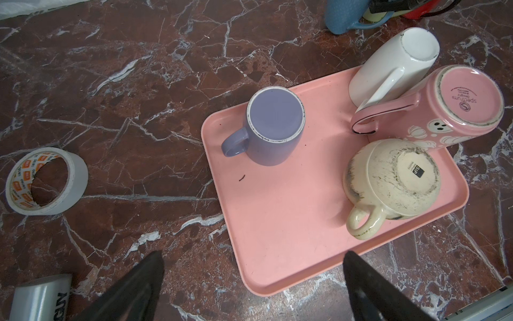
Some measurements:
### To bring the cream mug at x=392, y=173 and the gripper together by moving only the cream mug at x=392, y=173, which way should it go in the camera view: right or left?
Left.

### If a depth image from this camera shows near things brighter, would the cream mug at x=392, y=173 appear brighter than the blue mug at x=344, y=12?
Yes.

### Which word wrongly describes where the purple mug at x=268, y=137 is relative to the white mug at x=398, y=66, right or left?
Right.

### From the camera's view, which side of the cream mug at x=392, y=173 should you push, left or right, to slide it toward the purple mug at x=268, y=137?
Right.

### Once the photo is flipped left to right, which side of the frame holds the blue mug at x=344, y=12, right or left?
Left.

### Would a depth camera at this viewpoint give the blue mug at x=344, y=12 a greater depth reading than the pink mug at x=451, y=108?
Yes.

